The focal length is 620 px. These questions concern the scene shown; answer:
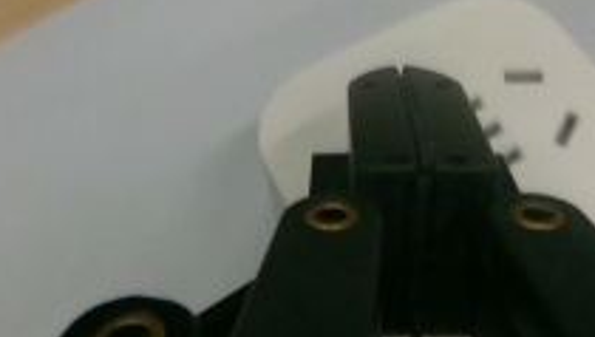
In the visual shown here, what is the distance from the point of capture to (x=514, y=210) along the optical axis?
0.074 m

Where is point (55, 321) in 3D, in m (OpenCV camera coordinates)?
(-0.052, 0.033, 0.140)

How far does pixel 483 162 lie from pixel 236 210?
0.252 feet

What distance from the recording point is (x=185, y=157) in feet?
0.499

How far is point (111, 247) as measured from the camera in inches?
5.72

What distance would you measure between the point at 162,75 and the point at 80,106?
22 millimetres

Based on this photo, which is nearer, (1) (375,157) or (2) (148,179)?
(1) (375,157)

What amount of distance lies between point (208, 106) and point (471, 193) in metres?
0.093

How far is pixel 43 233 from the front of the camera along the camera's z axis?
0.149 metres

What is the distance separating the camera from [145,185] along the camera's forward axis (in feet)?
0.493

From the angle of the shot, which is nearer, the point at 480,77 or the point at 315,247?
the point at 315,247

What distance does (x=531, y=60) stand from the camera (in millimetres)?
116

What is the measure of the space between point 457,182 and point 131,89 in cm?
10.8

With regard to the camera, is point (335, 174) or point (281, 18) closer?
point (335, 174)

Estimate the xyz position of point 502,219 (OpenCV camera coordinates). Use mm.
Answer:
(25, 6, 73)

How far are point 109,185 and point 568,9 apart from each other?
125mm

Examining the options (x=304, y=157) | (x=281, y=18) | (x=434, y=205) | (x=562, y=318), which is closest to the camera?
(x=562, y=318)

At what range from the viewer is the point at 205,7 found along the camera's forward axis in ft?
0.558

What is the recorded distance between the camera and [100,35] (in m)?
0.170

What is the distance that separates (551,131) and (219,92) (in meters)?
0.084

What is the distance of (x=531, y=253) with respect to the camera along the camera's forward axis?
0.218 ft

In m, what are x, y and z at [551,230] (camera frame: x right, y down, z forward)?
(0.030, 0.007, 0.070)

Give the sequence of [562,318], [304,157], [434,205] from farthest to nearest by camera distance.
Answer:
[304,157] > [434,205] > [562,318]
